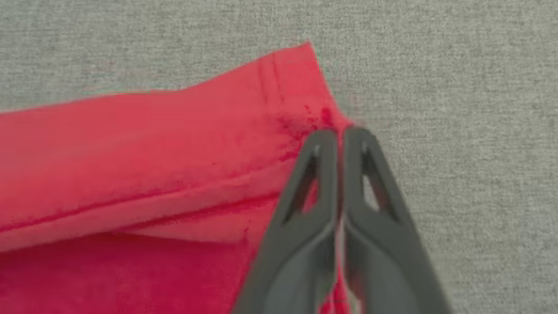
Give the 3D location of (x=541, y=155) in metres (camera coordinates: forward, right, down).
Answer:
(0.180, 0.093, 0.000)

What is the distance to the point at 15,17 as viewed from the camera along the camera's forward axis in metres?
0.214

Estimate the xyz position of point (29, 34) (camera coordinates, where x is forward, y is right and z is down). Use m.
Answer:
(0.210, -0.098, -0.048)

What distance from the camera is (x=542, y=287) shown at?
16.6 centimetres

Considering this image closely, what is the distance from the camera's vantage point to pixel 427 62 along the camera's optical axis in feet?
0.639

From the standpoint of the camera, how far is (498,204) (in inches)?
6.89

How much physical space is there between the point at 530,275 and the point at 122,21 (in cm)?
17.4

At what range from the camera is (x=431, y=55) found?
7.71 inches

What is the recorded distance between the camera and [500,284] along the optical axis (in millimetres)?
167

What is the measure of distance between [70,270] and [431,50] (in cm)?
14.5

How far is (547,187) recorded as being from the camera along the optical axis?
6.92 inches

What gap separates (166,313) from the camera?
0.538ft

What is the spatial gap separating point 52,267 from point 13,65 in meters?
0.084

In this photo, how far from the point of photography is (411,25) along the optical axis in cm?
20.1

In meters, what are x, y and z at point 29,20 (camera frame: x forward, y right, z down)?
(0.213, -0.099, -0.054)
